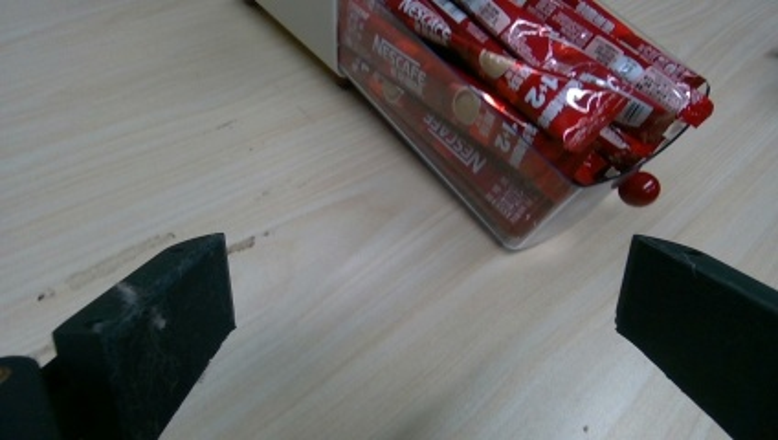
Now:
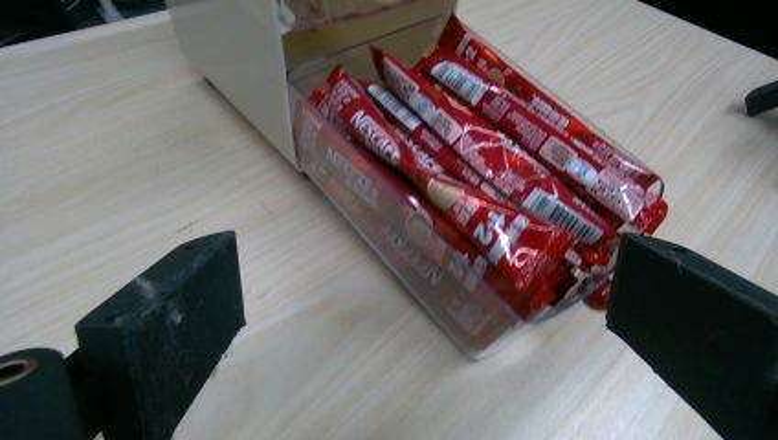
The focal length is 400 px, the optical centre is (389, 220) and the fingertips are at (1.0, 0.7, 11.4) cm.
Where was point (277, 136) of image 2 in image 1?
[319, 41]
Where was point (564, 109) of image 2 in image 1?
[610, 14]
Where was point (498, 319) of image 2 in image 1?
[541, 200]
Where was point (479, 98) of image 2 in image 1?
[524, 1]
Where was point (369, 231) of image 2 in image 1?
[411, 126]
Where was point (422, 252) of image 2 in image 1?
[467, 135]
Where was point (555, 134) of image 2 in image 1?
[601, 34]
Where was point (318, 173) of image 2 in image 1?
[360, 72]
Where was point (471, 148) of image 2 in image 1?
[518, 36]
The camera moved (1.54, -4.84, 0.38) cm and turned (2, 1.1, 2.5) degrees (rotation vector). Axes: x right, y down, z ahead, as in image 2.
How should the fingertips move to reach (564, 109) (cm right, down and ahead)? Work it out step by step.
Match in image 1: (610, 14)
Lens distortion: small
Without the rotation = (610, 14) rotated by (-2, -1.1, -2.5) degrees = (588, 24)
Disparity in y = 24 - 109 = -85 px
Pixels from centre = 24 - 220 = -196 px
Depth = (focal length × move down - pixels from centre × move ahead) / disparity = (400 × (-4.84) - (-196) × 0.38) / (-85) = (-1936 - (-74.48)) / (-85) = -1861.52 / (-85) = 21.9 cm
Right of the camera = (x - centre x) × depth / focal length = (564 - 389) × 21.9 / 400 = 9.6 cm
Down from the camera = (y - centre y) × depth / focal length = (109 - 220) × 21.9 / 400 = -6.1 cm
From the fingertips = (right, down, depth) - fingertips = (9.6, -6.1, 21.9) - (1.0, 0.7, 11.4) = (8.6, -6.8, 10.5) cm
Between the fingers? no
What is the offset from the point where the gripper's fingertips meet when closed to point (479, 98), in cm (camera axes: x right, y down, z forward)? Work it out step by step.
Match in image 1: (524, 1)
Lens distortion: small
Without the rotation = (524, 1) rotated by (-2, -1.1, -2.5) degrees = (504, 15)
Disparity in y = 15 - 98 = -83 px
Pixels from centre = 15 - 220 = -205 px
Depth = (focal length × move down - pixels from centre × move ahead) / disparity = (400 × (-4.84) - (-205) × 0.38) / (-83) = (-1936 - (-77.9)) / (-83) = -1858.1 / (-83) = 22.4 cm
Right of the camera = (x - centre x) × depth / focal length = (479 - 389) × 22.4 / 400 = 5.0 cm
Down from the camera = (y - centre y) × depth / focal length = (98 - 220) × 22.4 / 400 = -6.8 cm
From the fingertips = (right, down, depth) - fingertips = (5.0, -6.8, 22.4) - (1.0, 0.7, 11.4) = (4.0, -7.5, 11.0) cm
Between the fingers? no
